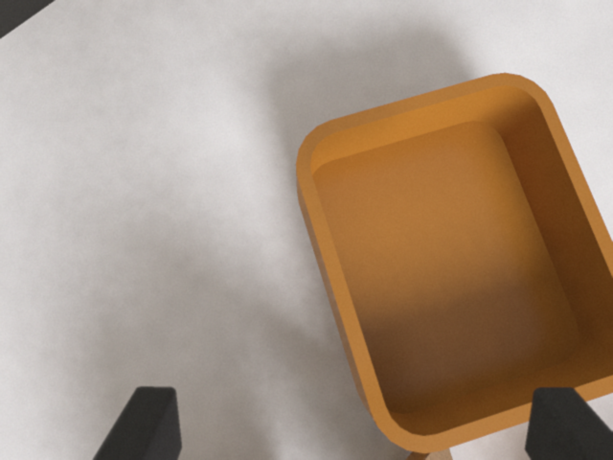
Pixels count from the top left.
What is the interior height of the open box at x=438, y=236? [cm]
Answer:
3.8
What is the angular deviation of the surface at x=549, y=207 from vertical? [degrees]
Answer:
0
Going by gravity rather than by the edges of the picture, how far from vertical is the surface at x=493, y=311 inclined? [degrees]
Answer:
90
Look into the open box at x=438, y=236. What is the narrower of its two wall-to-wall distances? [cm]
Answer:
10.7
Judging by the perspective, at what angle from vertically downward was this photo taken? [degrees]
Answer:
10
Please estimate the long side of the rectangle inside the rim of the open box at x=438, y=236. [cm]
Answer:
13.0
